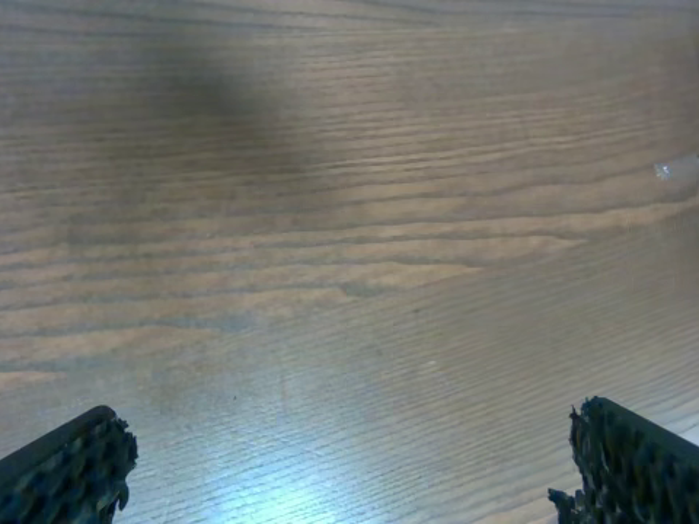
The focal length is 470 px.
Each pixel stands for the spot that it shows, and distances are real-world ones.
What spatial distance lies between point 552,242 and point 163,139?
287 mm

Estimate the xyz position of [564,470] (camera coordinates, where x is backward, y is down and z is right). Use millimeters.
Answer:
(-336, 150, 154)

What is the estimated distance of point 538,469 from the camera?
0.330 metres

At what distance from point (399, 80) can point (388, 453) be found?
0.846 ft

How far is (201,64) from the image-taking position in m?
0.300

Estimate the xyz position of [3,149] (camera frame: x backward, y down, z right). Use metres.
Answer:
(-0.257, -0.062, -0.190)

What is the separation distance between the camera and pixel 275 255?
0.970 feet

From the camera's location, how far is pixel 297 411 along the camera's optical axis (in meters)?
0.285

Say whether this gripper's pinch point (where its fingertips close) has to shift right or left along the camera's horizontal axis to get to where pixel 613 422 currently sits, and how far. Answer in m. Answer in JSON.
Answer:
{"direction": "right", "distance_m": 0.047}

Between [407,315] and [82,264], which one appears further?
[407,315]

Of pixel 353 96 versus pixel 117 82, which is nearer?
pixel 117 82

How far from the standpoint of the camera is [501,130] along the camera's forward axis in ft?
1.201

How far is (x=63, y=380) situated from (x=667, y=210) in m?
0.471

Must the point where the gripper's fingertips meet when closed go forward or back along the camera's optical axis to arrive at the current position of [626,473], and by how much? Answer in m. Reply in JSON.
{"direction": "back", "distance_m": 0.017}

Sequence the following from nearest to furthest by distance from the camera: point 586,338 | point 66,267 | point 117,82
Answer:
point 66,267 → point 117,82 → point 586,338

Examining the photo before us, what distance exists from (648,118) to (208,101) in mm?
378

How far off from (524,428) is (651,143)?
10.97 inches

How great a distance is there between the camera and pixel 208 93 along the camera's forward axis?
0.299 meters

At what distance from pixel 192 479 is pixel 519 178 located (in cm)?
30.4

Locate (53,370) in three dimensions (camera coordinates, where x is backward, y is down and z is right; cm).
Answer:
(-24.9, 5.8, -15.7)

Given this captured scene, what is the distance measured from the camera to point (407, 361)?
312 mm

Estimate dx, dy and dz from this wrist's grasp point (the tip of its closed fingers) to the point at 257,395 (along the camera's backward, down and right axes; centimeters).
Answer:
(-18.4, 4.5, -5.4)

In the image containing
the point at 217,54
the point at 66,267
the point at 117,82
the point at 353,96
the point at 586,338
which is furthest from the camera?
the point at 586,338

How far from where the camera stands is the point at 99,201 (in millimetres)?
269

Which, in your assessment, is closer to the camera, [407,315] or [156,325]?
[156,325]

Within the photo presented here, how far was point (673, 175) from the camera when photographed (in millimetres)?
418

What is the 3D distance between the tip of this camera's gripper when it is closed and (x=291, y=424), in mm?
201
